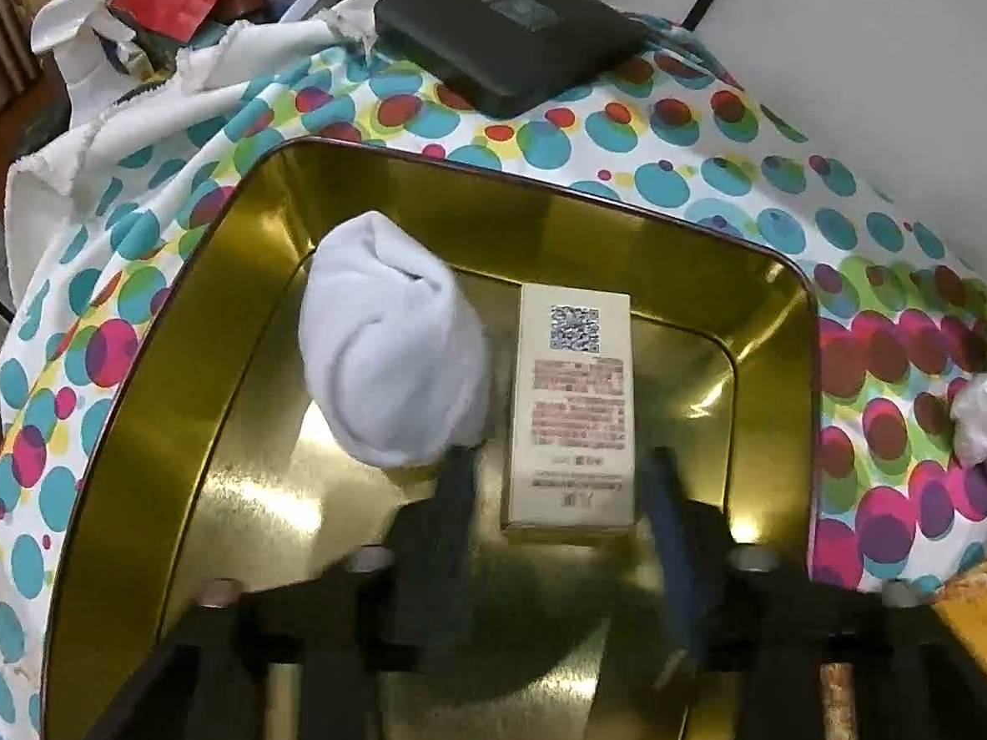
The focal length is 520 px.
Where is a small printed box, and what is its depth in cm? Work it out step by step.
Location: (572, 425)
Opposite edges: (512, 405), (632, 408)
Span in the image = sqrt((632 - 512)**2 + (408 - 405)**2) = 120 px
Actual span ~ 2.8 cm
Depth = focal length * actual span / span in the image = 520 * 2.8 / 120 = 12.1 cm
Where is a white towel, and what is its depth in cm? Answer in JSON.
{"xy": [392, 341], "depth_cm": 9.9}
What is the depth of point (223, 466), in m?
0.125
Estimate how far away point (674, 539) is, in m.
0.089
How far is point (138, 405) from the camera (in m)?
0.090
